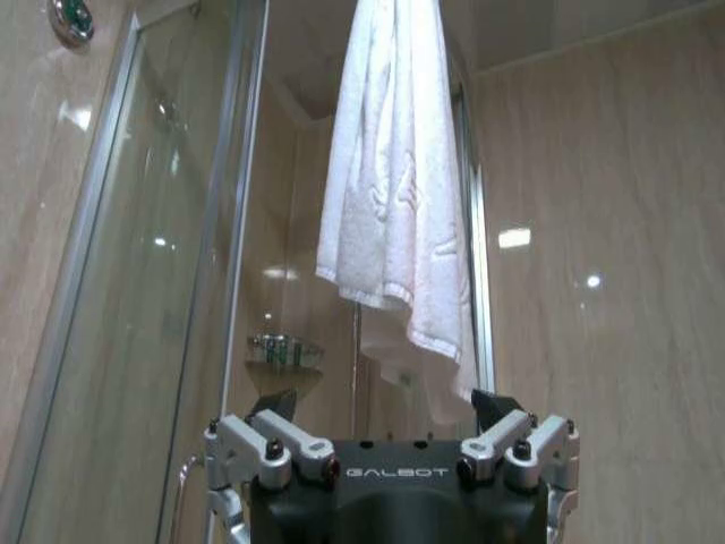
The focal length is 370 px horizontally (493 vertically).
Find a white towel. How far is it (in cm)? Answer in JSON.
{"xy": [393, 252], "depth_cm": 59.0}
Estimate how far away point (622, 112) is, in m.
1.353
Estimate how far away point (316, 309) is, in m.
1.631
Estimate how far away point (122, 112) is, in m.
0.967
